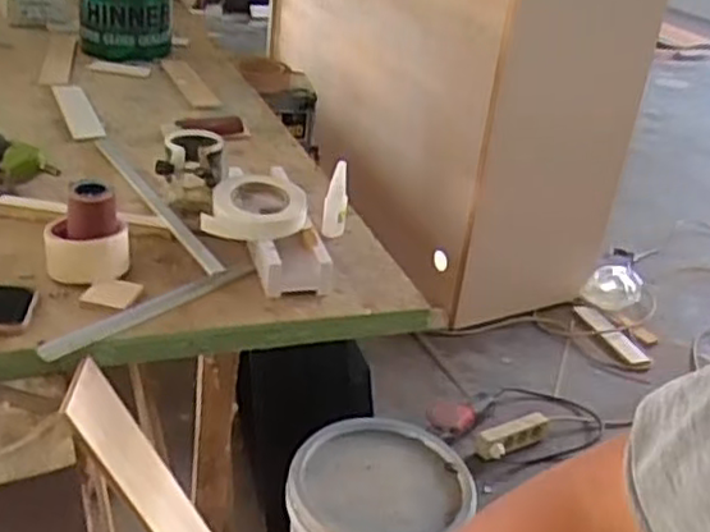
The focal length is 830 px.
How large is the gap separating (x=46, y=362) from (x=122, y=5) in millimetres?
1050

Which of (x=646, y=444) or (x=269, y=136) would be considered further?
(x=269, y=136)

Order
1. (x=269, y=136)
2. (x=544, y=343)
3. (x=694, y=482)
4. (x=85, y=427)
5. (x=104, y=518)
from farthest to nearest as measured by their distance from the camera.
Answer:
1. (x=544, y=343)
2. (x=269, y=136)
3. (x=104, y=518)
4. (x=85, y=427)
5. (x=694, y=482)

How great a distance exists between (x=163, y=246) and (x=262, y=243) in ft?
0.437

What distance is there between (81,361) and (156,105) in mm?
754

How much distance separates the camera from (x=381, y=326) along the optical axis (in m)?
0.951

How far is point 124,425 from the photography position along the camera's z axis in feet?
2.740

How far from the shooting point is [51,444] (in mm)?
737

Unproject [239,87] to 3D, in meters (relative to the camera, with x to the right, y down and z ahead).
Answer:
(-0.238, -0.369, 1.690)

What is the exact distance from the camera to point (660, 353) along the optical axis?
259.1 centimetres

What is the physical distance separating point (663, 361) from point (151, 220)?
6.534ft

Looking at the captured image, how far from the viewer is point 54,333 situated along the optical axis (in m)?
0.821

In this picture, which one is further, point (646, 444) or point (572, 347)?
point (572, 347)

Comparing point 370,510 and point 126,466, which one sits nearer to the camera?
point 126,466

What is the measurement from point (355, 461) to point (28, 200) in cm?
72.3

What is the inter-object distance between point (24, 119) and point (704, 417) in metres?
1.313

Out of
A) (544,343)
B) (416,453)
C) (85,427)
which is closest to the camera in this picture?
(85,427)

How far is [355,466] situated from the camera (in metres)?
1.441

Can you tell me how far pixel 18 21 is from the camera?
1.809m

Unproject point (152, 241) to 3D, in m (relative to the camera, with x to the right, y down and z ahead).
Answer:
(-0.246, -0.030, 1.000)

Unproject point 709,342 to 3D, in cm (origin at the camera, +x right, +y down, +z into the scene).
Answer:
(115.0, 24.6, 270.8)

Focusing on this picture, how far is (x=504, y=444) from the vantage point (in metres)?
2.041

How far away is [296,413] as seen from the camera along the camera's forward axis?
149.2 cm
